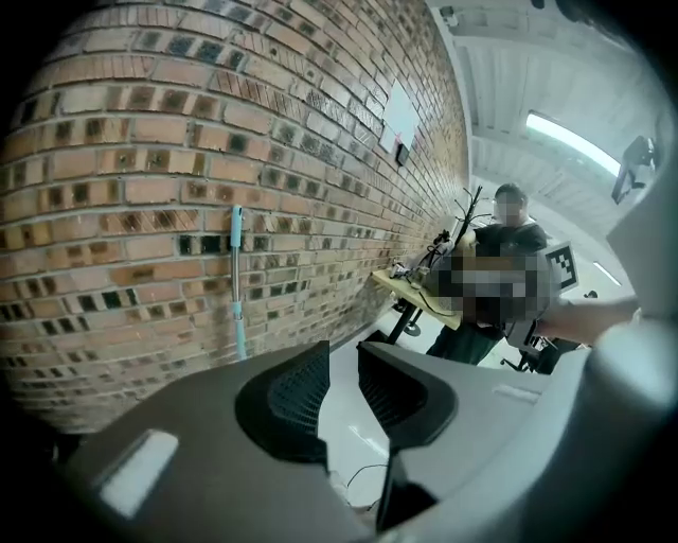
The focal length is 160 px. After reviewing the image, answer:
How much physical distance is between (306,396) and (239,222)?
0.39 meters

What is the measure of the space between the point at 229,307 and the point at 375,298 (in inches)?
45.27

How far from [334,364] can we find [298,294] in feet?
2.84

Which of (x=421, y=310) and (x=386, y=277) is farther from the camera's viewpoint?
(x=421, y=310)

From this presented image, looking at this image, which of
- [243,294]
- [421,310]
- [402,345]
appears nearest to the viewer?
[243,294]

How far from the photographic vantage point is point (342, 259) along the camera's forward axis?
2.469 ft

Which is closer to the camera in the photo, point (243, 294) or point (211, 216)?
point (211, 216)

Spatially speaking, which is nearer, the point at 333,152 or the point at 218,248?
the point at 218,248

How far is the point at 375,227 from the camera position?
822 millimetres

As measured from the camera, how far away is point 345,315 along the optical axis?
43.39 inches

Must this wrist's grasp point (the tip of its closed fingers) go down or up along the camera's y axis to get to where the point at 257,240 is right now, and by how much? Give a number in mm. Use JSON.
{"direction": "up", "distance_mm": 132}

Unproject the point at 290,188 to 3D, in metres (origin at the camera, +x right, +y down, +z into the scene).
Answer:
(-0.142, -0.225, 0.412)

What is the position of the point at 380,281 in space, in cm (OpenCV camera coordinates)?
(25.8, 8.9, 101.7)

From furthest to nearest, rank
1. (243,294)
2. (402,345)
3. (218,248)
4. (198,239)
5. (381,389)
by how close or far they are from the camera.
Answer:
(402,345) > (243,294) > (218,248) > (198,239) > (381,389)

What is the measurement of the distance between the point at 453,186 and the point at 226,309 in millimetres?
2512

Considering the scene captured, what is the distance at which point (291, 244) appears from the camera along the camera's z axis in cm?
51.1

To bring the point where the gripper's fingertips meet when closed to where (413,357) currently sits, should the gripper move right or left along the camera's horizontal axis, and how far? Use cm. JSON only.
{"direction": "right", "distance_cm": 2.9}

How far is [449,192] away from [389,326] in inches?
71.23

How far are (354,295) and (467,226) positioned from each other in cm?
133.3

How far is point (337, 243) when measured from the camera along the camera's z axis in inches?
26.37

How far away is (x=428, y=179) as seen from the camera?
1026mm

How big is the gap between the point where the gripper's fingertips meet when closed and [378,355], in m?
0.03

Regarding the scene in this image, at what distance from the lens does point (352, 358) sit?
127.4 cm

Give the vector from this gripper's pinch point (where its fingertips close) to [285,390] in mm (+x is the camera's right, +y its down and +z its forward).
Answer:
(-34, 5, -48)

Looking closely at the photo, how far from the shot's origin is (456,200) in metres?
2.16

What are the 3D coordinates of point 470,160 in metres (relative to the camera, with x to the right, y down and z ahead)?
(2.168, -1.795, 1.925)

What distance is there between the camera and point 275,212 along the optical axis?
0.42 m
